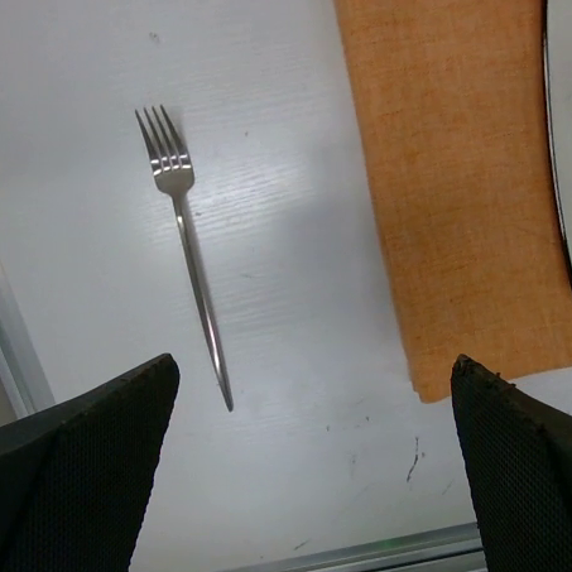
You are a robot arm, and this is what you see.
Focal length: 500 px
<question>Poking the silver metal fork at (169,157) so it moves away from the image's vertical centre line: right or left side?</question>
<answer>right</answer>
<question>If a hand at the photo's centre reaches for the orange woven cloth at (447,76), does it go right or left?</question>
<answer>right</answer>
